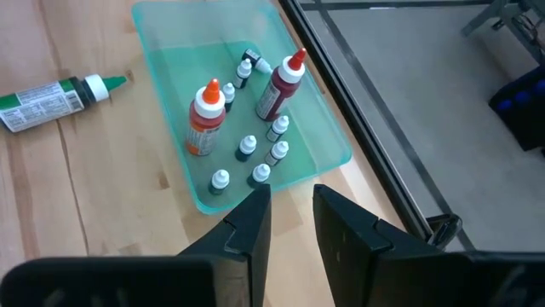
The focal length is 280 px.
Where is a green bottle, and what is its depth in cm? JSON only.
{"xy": [31, 107], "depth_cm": 26.3}
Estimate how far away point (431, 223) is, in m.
0.394
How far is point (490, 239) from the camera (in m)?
1.598
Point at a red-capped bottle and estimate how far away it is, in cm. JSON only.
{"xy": [284, 82], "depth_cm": 31.5}
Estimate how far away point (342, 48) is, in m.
1.904
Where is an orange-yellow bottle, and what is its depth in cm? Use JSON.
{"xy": [207, 110], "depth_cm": 25.1}
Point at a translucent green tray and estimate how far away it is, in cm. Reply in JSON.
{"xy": [197, 34], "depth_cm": 38.1}
